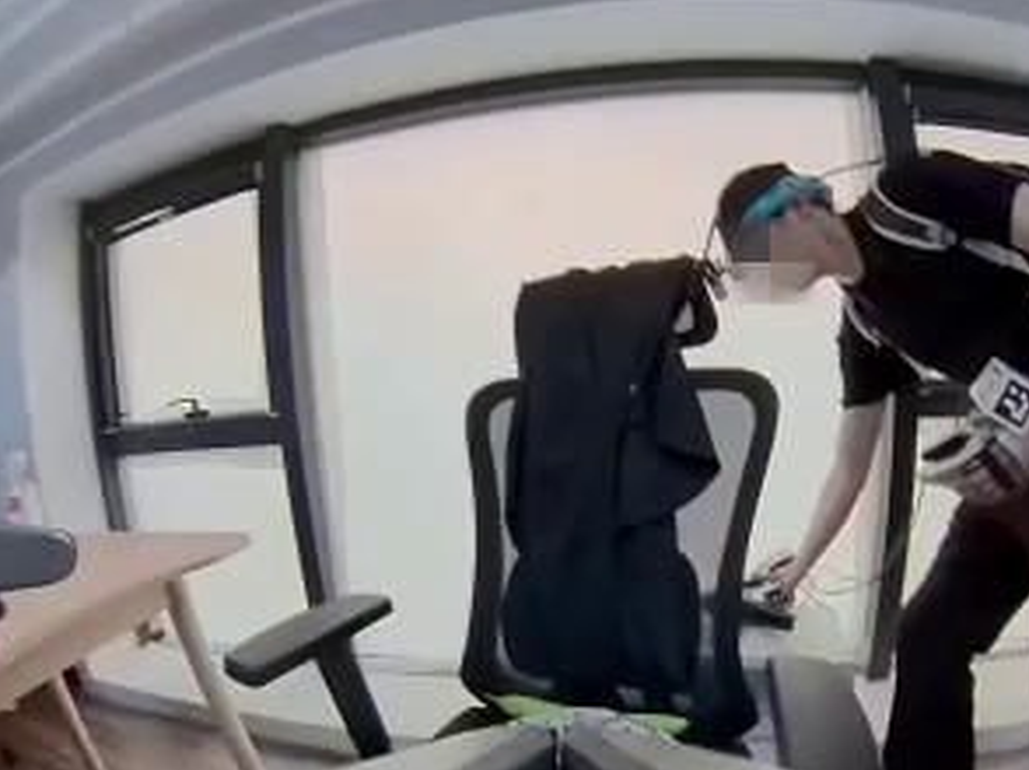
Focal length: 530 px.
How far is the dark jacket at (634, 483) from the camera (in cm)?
80.6
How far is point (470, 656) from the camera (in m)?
0.817
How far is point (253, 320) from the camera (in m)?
1.433
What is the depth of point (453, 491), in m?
1.409
